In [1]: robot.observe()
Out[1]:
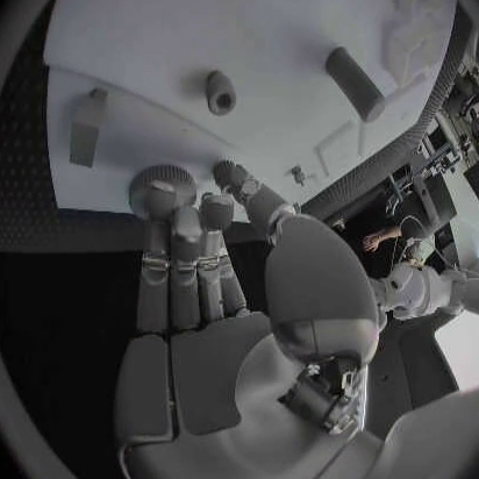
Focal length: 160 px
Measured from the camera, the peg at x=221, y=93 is 52 millimeters away.
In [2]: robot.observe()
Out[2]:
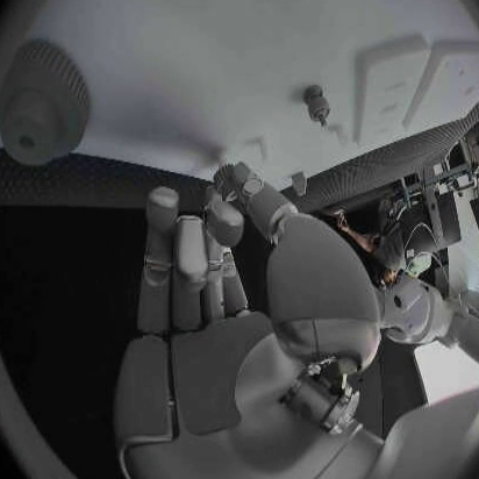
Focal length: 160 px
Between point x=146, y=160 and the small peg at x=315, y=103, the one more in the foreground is the small peg at x=315, y=103.
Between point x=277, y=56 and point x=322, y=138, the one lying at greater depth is point x=322, y=138.
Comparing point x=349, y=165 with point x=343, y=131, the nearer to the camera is point x=343, y=131.
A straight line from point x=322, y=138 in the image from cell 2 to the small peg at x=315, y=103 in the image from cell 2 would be 72 millimeters long.
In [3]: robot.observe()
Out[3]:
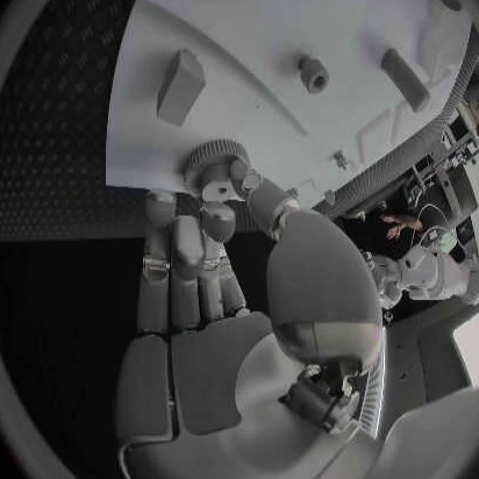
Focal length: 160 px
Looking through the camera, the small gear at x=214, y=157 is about 111 millimeters away.
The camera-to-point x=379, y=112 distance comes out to 105 millimeters.
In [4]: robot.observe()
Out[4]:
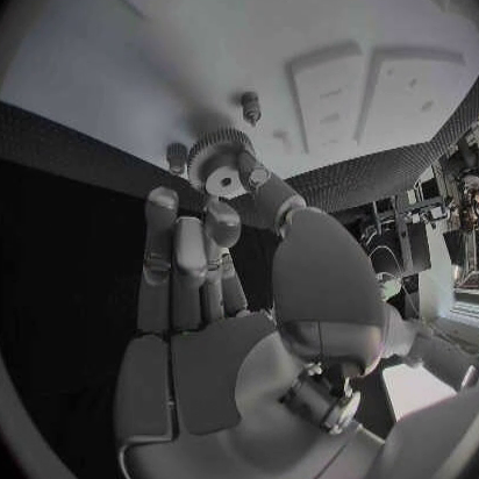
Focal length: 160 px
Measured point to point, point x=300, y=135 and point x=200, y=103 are 107 millimeters apart.
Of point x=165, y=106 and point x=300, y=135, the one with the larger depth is point x=300, y=135.
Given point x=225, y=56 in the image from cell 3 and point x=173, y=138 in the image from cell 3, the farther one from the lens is point x=173, y=138 in the image from cell 3.
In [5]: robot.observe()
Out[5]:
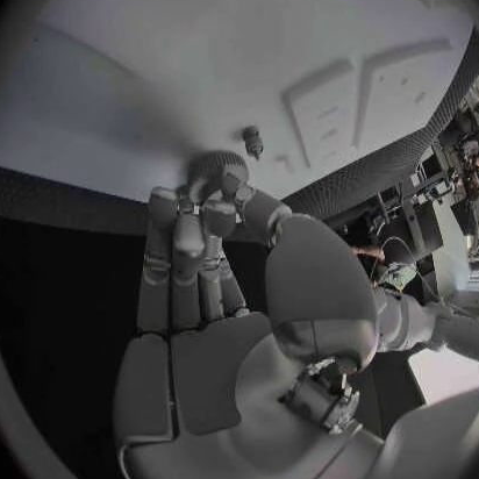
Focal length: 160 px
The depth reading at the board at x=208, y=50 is 52 millimeters.
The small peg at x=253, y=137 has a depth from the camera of 105 millimeters.
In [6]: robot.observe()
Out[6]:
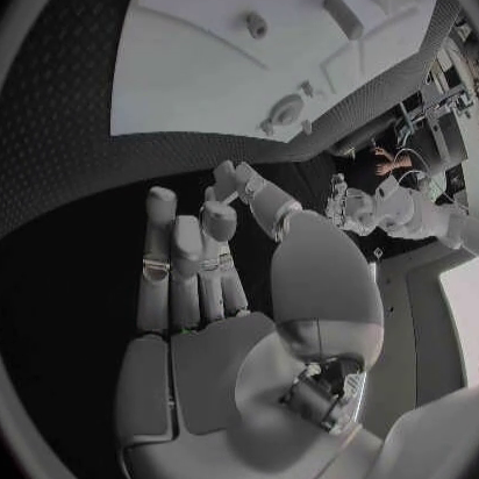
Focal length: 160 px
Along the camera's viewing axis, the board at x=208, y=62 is 103 millimeters out.
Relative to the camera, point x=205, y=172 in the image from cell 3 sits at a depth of 122 millimeters.
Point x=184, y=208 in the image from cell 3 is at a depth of 188 millimeters.
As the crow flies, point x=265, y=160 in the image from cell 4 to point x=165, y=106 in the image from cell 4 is 133 millimeters.
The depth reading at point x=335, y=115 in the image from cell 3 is 103 millimeters.
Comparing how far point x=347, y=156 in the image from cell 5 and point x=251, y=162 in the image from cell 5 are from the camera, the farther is point x=347, y=156 in the image from cell 5.
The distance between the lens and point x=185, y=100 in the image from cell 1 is 63 millimeters.
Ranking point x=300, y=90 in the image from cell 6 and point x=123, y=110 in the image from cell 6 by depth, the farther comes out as point x=300, y=90 in the image from cell 6.
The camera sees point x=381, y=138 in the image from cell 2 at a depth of 133 millimeters.
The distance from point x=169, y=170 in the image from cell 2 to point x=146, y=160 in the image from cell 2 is 26 millimeters.
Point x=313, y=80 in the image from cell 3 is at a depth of 53 millimeters.
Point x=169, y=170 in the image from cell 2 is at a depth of 135 millimeters.
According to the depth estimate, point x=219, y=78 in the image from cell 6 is 126 millimeters from the camera.
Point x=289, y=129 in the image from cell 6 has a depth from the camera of 311 millimeters.
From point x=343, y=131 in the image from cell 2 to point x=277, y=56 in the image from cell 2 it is 107 millimeters.
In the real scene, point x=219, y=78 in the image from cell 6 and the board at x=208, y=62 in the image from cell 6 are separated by 25 millimeters, point to point.
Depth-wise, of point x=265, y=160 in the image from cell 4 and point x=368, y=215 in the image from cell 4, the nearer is point x=265, y=160 in the image from cell 4.
